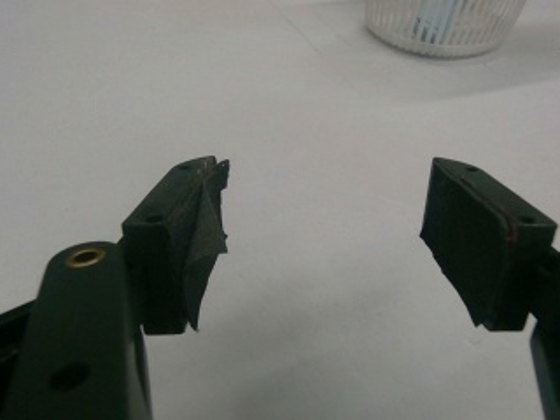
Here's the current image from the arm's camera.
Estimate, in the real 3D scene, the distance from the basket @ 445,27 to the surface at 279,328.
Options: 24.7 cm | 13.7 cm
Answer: 24.7 cm
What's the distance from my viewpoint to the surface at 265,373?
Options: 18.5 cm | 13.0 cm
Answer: 13.0 cm
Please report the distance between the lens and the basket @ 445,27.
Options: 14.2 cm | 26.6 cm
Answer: 26.6 cm
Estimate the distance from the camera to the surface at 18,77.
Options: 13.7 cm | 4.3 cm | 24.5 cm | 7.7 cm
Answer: 24.5 cm
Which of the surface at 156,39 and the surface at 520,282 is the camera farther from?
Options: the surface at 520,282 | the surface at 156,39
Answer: the surface at 156,39
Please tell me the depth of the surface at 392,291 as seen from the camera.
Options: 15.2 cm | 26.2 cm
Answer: 15.2 cm
